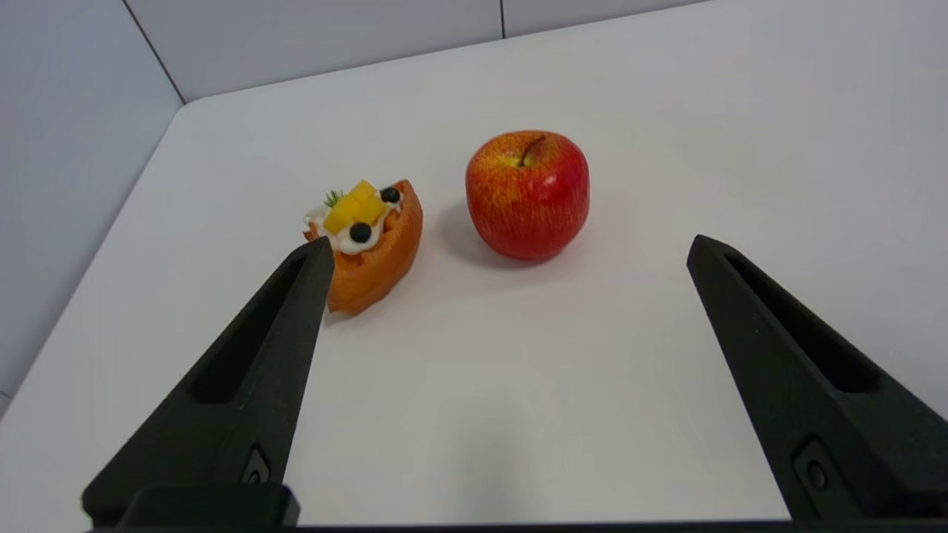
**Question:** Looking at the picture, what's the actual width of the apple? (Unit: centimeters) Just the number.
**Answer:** 7.4

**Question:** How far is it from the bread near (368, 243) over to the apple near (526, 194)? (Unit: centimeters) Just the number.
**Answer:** 10.0

